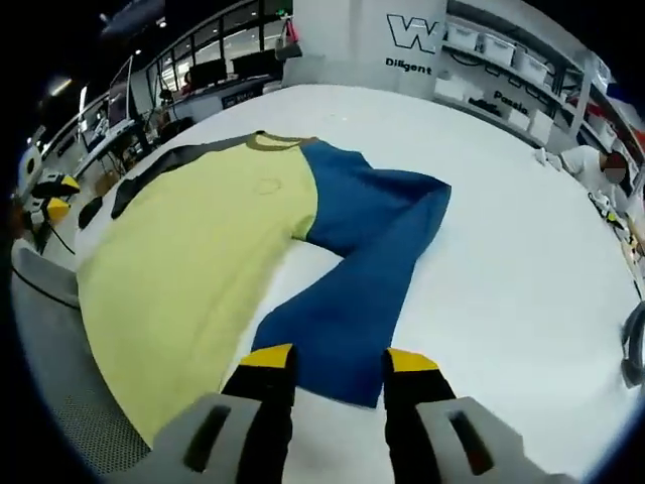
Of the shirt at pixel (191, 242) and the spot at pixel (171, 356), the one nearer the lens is the spot at pixel (171, 356).
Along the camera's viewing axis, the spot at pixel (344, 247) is 18 cm out.
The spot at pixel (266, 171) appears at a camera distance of 25 cm.
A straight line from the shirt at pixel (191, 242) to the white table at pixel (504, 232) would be 35 cm long.
